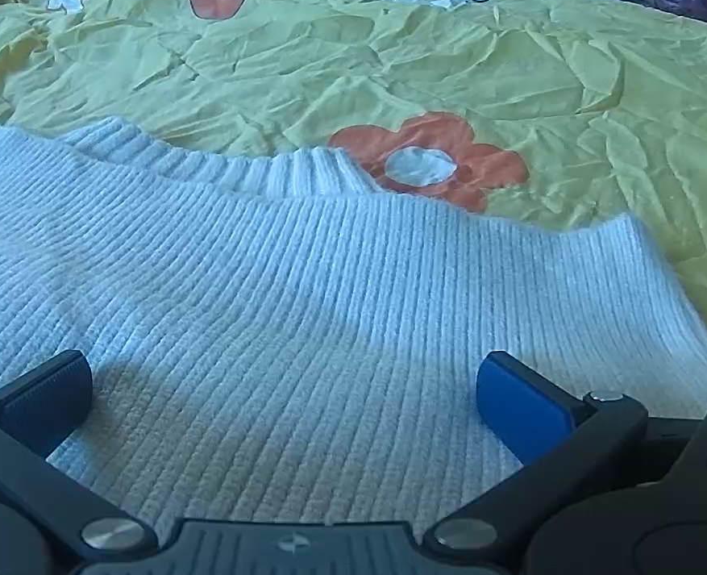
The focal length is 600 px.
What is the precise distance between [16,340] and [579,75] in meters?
0.345

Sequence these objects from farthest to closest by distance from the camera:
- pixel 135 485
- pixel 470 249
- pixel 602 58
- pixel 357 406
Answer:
1. pixel 602 58
2. pixel 470 249
3. pixel 357 406
4. pixel 135 485

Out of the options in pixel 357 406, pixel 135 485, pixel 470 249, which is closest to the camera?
pixel 135 485

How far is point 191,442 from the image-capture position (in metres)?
0.119

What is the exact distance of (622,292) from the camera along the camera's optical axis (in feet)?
0.583

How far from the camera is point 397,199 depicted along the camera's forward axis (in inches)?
8.44

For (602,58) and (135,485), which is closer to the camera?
(135,485)

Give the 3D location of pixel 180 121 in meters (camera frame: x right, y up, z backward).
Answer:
(-0.092, 0.088, -0.305)

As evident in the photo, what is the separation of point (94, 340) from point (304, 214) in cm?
8.7

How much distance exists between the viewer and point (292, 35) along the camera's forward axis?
1.294ft

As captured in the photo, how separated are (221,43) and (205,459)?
34.6cm

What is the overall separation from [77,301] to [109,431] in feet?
0.201

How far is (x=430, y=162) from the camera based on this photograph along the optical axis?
27.5 cm

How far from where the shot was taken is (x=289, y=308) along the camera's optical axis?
0.571 feet

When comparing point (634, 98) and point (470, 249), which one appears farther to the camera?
point (634, 98)

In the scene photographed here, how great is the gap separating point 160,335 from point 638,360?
133 millimetres

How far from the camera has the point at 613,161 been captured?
276mm

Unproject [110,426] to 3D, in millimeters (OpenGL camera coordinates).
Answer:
(-51, -31, -120)

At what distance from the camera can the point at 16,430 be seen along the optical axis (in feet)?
0.305

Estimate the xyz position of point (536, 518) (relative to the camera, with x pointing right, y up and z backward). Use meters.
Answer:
(0.022, -0.028, -0.067)

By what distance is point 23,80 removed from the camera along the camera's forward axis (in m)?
0.351

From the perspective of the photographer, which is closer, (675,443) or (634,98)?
(675,443)

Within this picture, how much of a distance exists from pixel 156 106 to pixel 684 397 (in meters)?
0.303
